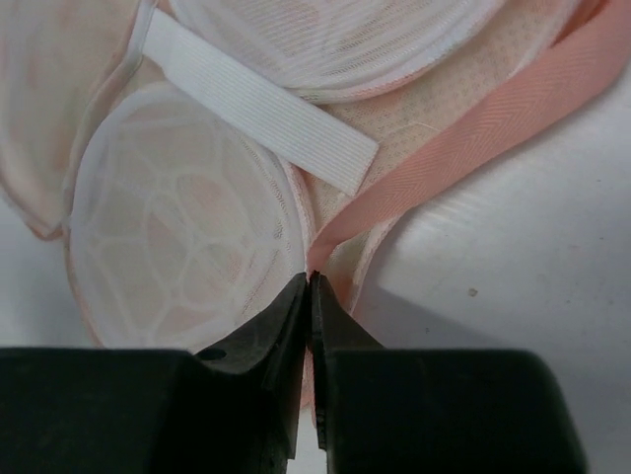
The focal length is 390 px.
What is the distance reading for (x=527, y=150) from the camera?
0.411ft

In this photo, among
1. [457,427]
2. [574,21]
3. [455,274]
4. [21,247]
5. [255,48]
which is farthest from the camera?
[21,247]

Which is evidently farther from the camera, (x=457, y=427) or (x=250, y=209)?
(x=250, y=209)

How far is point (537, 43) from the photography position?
0.117m

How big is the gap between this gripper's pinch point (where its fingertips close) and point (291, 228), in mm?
27

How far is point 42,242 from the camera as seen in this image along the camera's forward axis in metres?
0.279

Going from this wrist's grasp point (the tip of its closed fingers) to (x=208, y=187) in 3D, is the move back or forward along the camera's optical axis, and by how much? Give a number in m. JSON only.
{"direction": "forward", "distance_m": 0.036}

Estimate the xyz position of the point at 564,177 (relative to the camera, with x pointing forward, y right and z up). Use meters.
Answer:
(0.121, 0.076, 0.018)

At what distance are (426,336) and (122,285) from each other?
0.173 metres

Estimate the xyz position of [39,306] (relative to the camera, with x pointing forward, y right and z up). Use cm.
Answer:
(29.1, -21.6, -5.4)

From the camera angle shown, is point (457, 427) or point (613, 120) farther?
point (613, 120)

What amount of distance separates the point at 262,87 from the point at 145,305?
136 mm

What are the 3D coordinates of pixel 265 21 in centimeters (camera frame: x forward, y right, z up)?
(16.0, -2.4, 8.9)

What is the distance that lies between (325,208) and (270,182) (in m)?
0.027

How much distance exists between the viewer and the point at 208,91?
0.174 meters

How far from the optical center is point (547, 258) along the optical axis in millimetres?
126

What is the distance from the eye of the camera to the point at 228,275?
0.607 feet

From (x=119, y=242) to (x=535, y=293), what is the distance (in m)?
0.208

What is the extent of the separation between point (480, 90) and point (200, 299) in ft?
0.508

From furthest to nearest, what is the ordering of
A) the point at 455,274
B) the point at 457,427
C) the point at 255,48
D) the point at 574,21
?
the point at 255,48 → the point at 455,274 → the point at 574,21 → the point at 457,427

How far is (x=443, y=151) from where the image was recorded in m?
0.128

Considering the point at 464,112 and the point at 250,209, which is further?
the point at 250,209

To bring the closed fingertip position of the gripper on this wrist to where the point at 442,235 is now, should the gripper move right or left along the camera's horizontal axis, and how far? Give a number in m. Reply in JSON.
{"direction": "right", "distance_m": 0.049}

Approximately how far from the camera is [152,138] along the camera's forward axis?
0.197 metres

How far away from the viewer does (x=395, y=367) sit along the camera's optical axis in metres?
0.033

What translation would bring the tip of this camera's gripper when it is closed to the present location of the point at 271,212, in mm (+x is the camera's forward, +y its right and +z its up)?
(19, -17, 28)

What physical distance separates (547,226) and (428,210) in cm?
3.9
